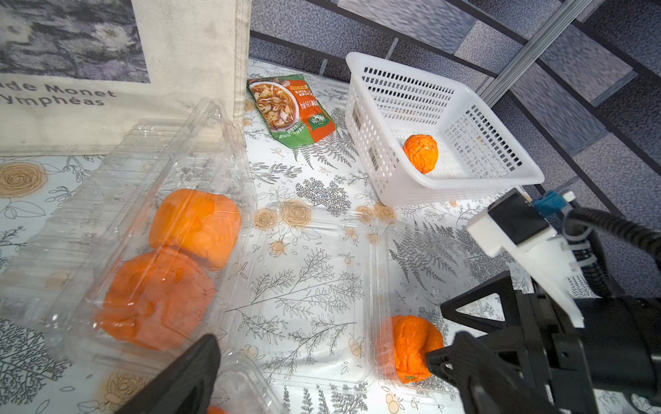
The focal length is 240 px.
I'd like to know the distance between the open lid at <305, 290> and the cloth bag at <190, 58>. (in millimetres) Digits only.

252

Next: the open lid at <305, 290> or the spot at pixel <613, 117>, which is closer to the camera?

open lid at <305, 290>

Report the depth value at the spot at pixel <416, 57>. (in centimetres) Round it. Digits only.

60

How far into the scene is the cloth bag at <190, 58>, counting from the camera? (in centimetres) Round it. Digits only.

24

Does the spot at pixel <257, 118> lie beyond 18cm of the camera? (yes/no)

yes

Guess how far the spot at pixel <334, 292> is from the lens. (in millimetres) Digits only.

278

